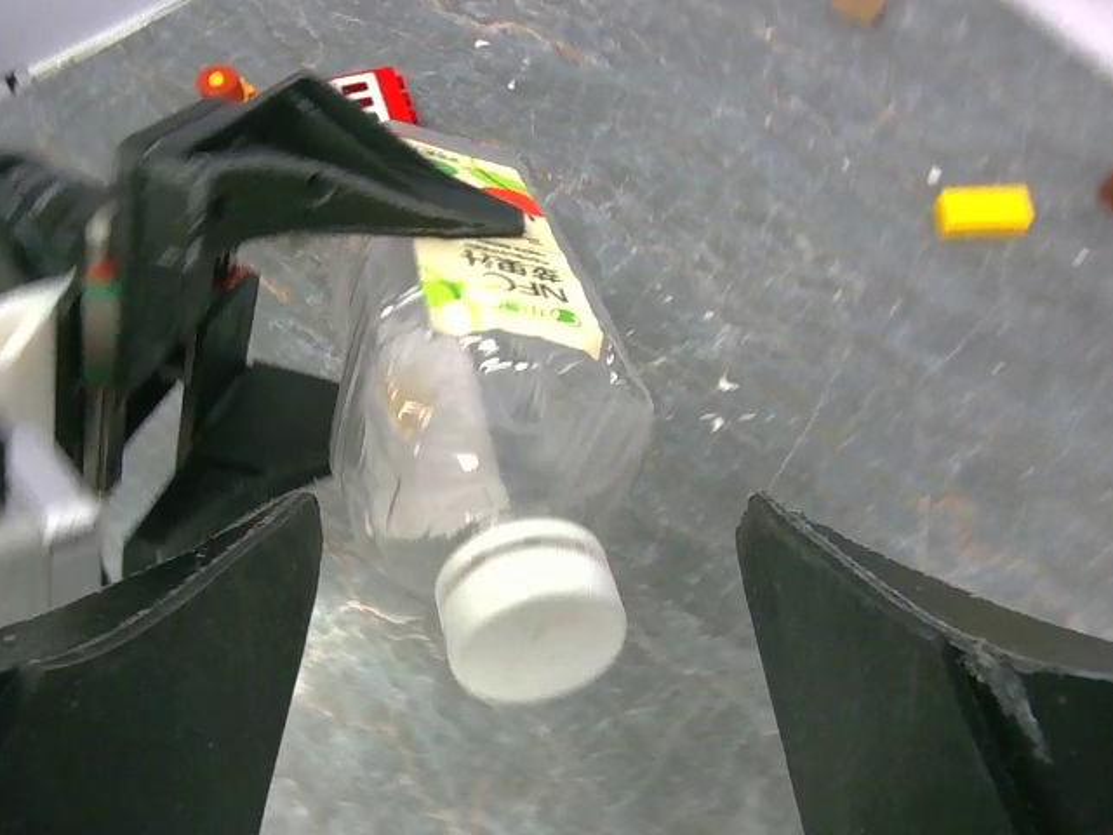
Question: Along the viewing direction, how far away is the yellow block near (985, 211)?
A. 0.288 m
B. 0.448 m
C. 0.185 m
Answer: B. 0.448 m

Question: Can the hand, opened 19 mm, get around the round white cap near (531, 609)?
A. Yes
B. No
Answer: B. No

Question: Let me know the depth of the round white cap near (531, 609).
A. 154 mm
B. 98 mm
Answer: A. 154 mm

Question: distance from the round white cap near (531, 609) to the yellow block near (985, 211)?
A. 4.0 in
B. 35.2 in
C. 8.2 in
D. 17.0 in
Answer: D. 17.0 in

